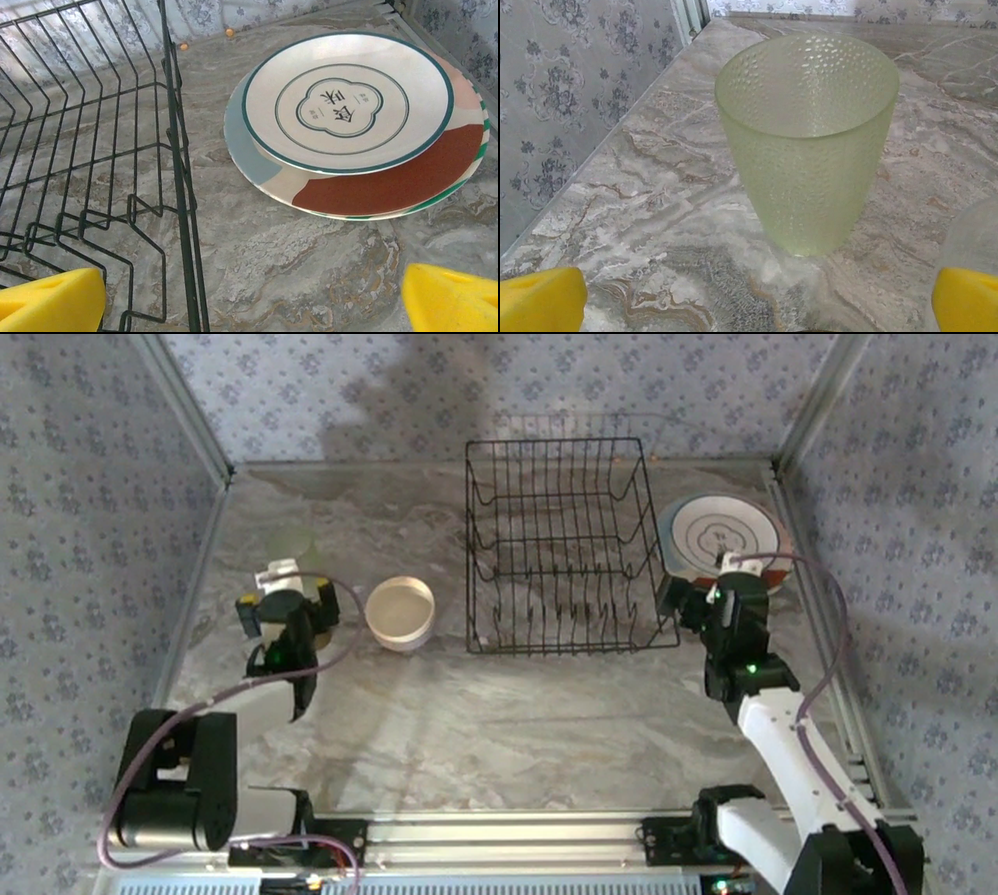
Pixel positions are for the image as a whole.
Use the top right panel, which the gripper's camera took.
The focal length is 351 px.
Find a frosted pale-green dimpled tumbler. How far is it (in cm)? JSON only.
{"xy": [807, 147], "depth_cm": 12.9}
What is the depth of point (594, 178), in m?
0.289
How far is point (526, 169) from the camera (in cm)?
31.2
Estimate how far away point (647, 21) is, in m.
0.434
